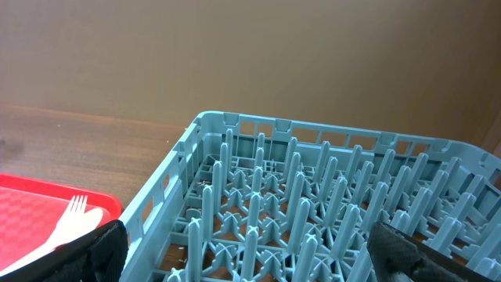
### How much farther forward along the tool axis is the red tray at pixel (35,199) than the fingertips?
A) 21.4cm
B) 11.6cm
A

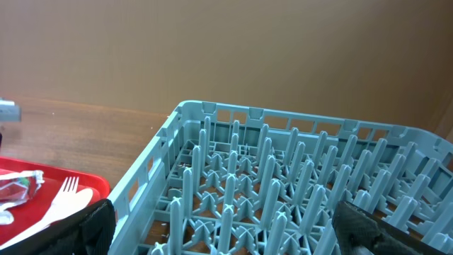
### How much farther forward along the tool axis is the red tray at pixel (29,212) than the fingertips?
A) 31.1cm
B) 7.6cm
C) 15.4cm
C

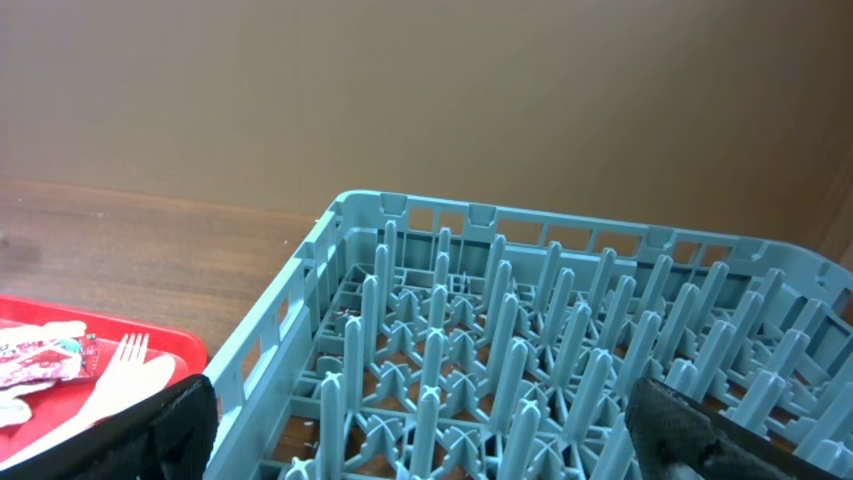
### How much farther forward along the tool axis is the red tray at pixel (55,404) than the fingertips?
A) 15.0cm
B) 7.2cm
A

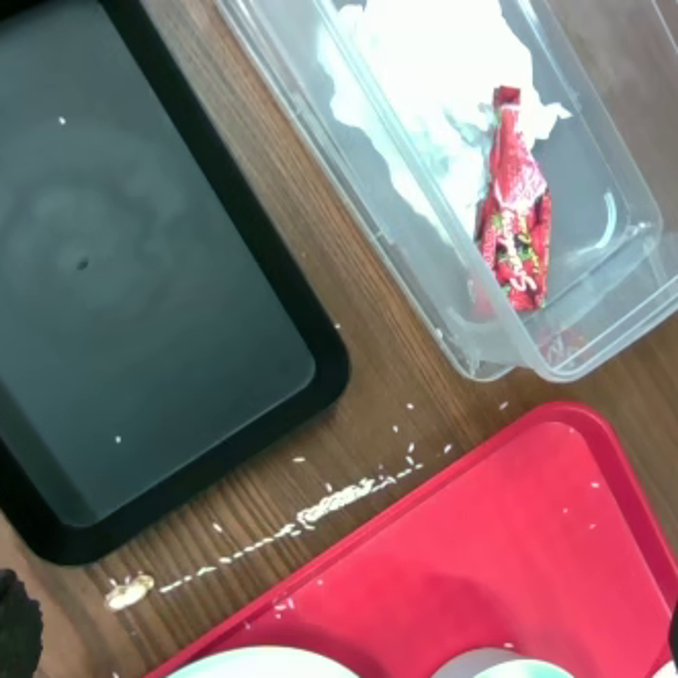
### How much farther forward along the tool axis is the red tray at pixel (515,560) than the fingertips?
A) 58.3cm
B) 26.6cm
B

